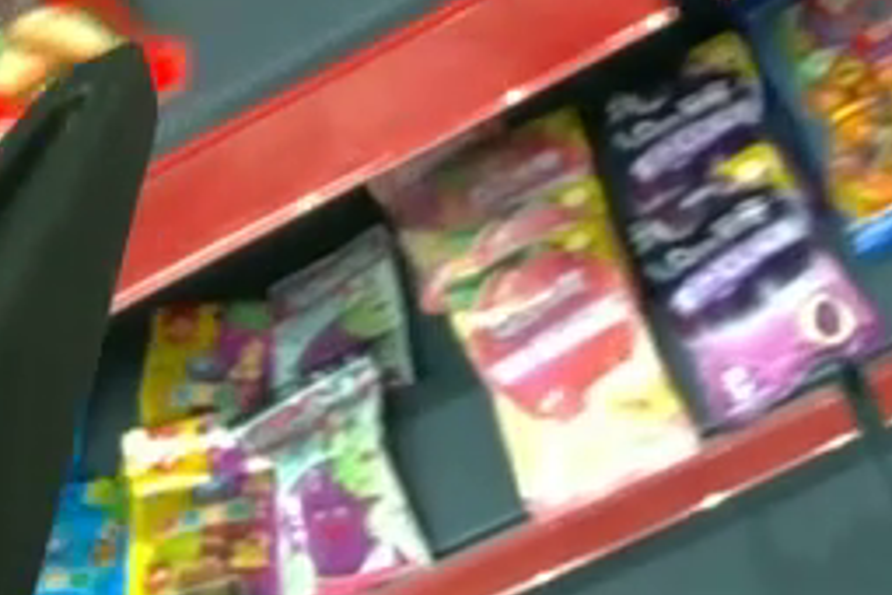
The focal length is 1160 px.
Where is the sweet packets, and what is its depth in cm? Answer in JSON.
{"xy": [666, 260], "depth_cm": 73.9}
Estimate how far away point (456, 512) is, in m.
0.717
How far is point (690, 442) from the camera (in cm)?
68.4
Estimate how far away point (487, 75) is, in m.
0.373
